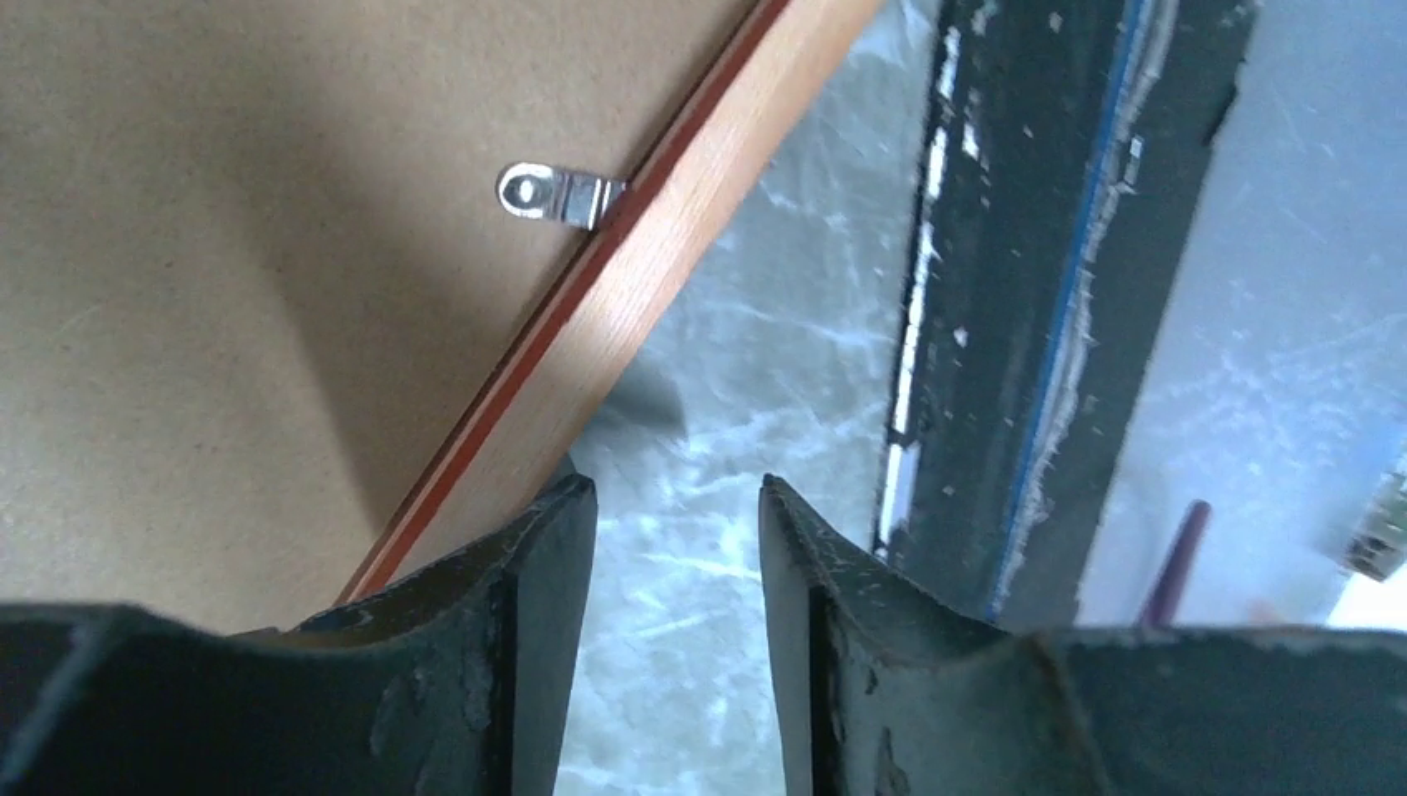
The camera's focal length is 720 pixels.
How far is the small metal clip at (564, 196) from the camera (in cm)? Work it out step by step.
Real span ~ 2.0 cm
Edges: (496, 183), (610, 205)
Span in pixels = sqrt((610 - 496)**2 + (205 - 183)**2) = 116 px
Distance from the camera = focal length * real span / span in pixels = 720 * 2.0 / 116 = 12.4 cm
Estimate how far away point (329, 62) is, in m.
0.100
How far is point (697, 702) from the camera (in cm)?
20.7
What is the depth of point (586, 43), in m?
0.116
